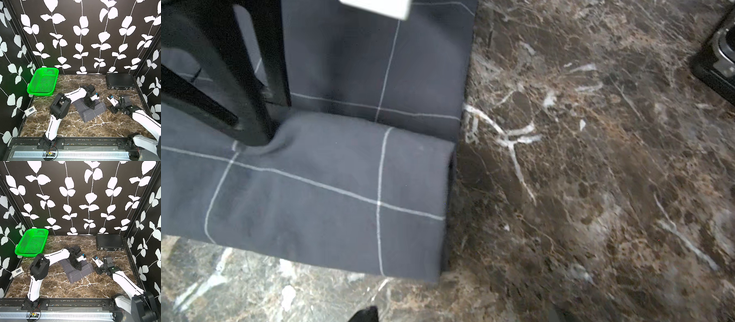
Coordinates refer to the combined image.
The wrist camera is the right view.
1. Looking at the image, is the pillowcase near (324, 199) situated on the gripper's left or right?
I'd say left.
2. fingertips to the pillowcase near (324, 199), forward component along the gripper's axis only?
Approximately 7.3 cm.
